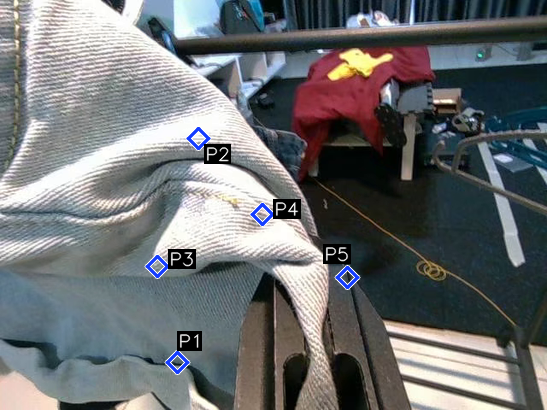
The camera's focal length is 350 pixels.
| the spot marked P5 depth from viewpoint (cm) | 8.0 |
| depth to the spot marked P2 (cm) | 8.3 |
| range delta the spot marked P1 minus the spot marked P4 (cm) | 5.5 |
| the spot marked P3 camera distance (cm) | 8.7 |
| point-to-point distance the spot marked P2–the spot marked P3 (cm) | 3.4 |
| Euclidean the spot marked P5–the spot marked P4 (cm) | 2.5 |
